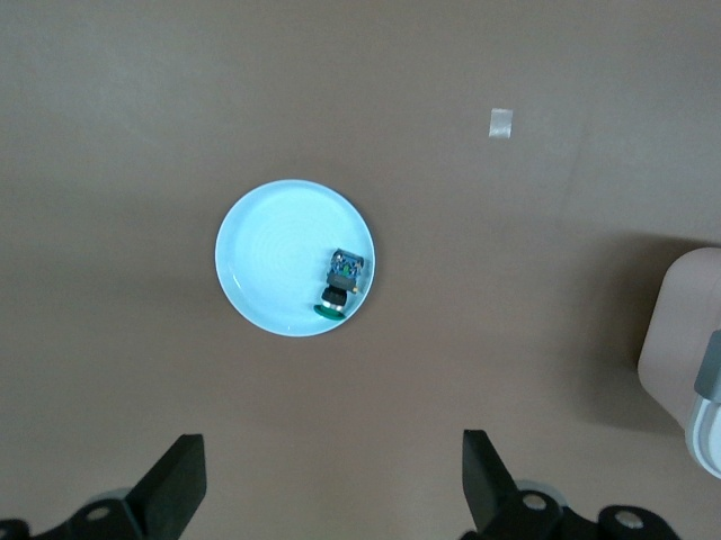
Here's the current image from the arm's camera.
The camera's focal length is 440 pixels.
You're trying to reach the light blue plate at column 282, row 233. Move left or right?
left
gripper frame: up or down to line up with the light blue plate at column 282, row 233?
up
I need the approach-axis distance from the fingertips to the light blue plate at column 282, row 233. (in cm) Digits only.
35.1
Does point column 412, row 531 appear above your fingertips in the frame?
no
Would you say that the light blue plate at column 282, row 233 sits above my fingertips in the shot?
yes
